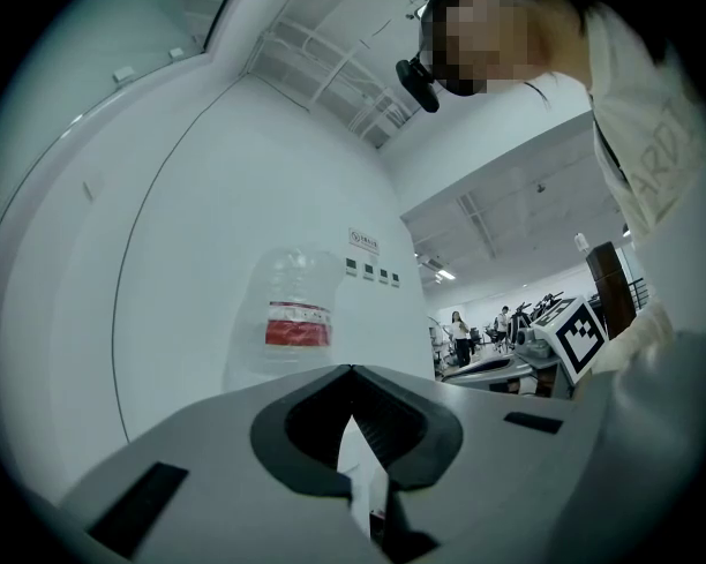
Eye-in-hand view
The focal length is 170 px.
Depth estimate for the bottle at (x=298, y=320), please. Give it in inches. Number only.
15.8
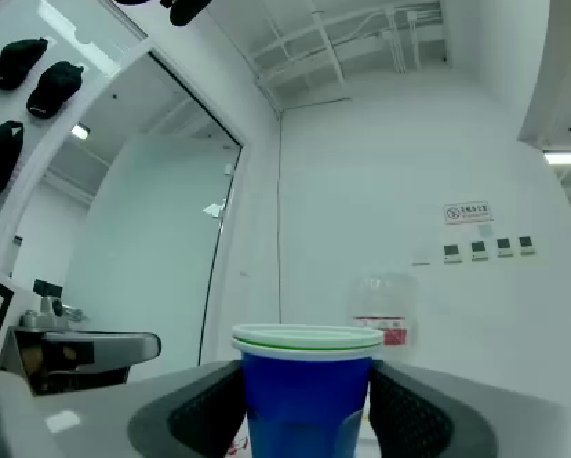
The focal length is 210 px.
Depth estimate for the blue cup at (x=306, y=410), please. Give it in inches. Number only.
2.7
